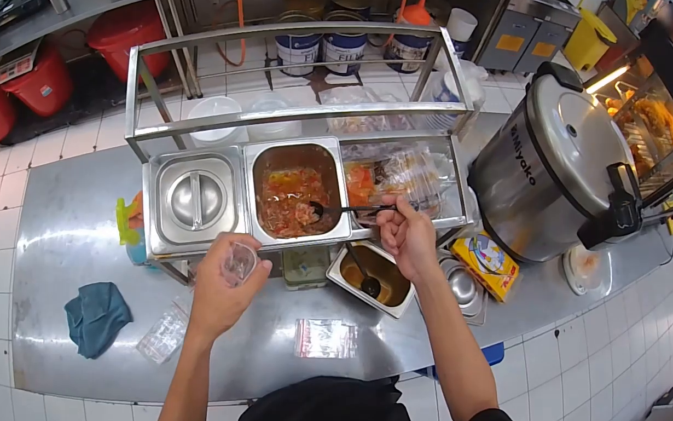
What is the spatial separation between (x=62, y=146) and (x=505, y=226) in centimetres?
255.5

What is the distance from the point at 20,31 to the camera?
3.849 feet

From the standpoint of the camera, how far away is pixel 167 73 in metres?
1.766

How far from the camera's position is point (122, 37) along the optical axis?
4.937 feet

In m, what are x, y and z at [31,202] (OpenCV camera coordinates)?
(-0.897, -0.029, 0.689)

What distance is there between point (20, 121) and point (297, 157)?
2.389 meters

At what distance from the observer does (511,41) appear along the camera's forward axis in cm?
200.5

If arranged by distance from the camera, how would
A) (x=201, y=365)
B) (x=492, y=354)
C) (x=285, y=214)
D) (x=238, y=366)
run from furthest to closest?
(x=492, y=354)
(x=238, y=366)
(x=285, y=214)
(x=201, y=365)

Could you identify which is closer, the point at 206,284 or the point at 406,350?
the point at 206,284

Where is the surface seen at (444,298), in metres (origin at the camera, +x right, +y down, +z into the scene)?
(0.164, 0.129, 0.471)

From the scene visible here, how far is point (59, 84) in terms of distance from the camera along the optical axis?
158.1 cm

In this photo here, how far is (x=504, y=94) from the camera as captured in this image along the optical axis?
2.439 meters

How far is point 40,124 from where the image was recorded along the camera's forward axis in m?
1.657

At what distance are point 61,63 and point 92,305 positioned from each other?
2044 mm

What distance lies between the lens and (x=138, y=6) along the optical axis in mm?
1363

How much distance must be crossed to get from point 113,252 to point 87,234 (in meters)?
0.101

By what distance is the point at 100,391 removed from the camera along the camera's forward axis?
554 millimetres

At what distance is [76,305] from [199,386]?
1.714 ft

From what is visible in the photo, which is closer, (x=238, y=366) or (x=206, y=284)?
(x=206, y=284)

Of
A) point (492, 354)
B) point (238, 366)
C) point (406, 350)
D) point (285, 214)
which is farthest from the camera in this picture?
point (406, 350)

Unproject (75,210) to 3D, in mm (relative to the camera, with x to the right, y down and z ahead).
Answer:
(-702, -2, 712)

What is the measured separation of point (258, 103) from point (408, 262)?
0.533 m
